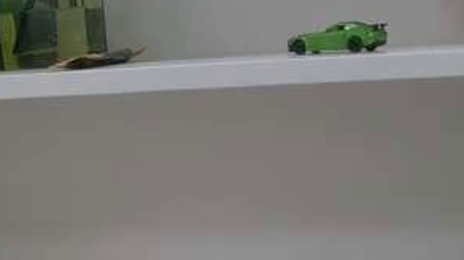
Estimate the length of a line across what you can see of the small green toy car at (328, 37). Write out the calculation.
Physical size: about 7.9 cm
Edges: (289, 39), (386, 36)
Apparent size = sqrt((386 - 289)^2 + (39 - 36)^2) = 97 px
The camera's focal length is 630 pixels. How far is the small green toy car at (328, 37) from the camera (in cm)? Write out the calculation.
Depth = focal length * physical size / apparent size = 630 * 7.9 / 97 = 51.3 cm
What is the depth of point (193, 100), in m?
0.704
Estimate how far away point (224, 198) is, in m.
0.725
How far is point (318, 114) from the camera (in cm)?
69.1
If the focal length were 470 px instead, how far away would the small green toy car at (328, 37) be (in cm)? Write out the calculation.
Depth = focal length * physical size / apparent size = 470 * 7.9 / 97 = 38.3 cm
